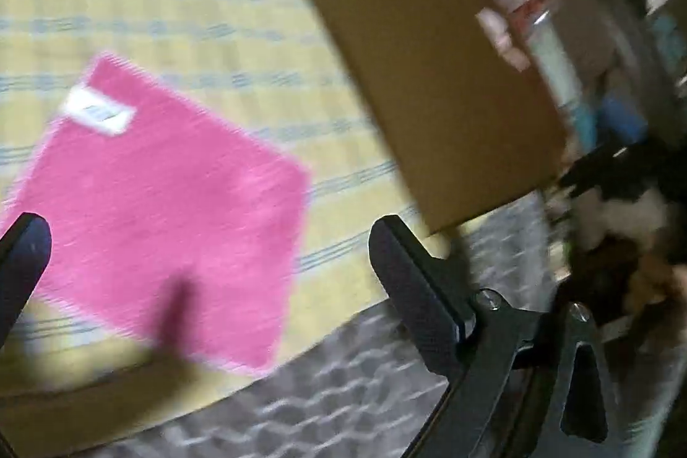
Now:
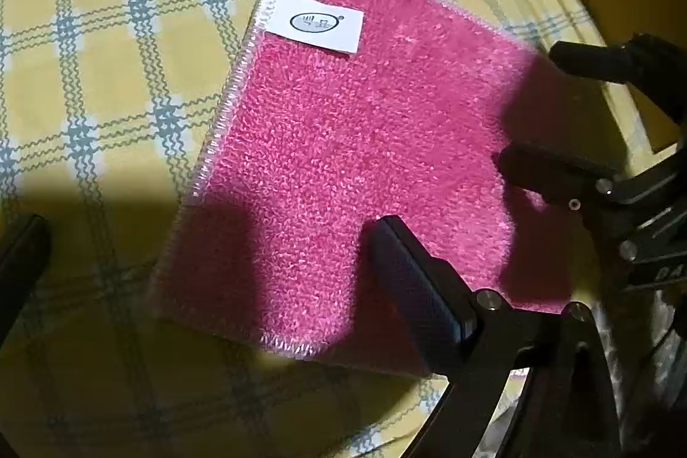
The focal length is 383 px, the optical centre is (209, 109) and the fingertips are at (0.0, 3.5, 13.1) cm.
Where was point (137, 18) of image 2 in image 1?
out of view
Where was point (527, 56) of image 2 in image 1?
[264, 154]
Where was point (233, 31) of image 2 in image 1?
[49, 110]
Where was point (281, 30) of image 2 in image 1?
[76, 114]
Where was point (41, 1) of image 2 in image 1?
out of view
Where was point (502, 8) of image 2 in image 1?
[261, 115]
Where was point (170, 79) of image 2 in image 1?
[7, 132]
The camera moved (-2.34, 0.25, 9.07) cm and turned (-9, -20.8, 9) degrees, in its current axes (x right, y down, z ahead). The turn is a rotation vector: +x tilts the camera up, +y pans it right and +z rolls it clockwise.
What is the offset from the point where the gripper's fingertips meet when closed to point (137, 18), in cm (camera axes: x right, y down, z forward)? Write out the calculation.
Same point in image 1: out of view, so can't triangulate
Depth by eye ≈ 13.6 cm
Right of the camera = (x - centre x) · depth / focal length = (137 - 209) · 13.6 / 383 = -2.6 cm
Down from the camera = (y - centre y) · depth / focal length = (18 - 109) · 13.6 / 383 = -3.2 cm
Offset = (right, down, depth) - fingertips = (-2.6, -3.2, 13.6) - (0.0, 3.5, 13.1) = (-2.6, -6.7, 0.5) cm
Between the fingers? no
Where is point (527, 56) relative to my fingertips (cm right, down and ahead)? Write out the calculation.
Same point in image 1: (264, 154)
Lens distortion: too large to triangulate
Depth by eye ≈ 14.0 cm
Right of the camera ≈ 15.8 cm
Down from the camera ≈ -2.6 cm
Offset = (right, down, depth) - fingertips = (15.8, -2.6, 14.0) - (0.0, 3.5, 13.1) = (15.8, -6.1, 0.9) cm
Between the fingers? no
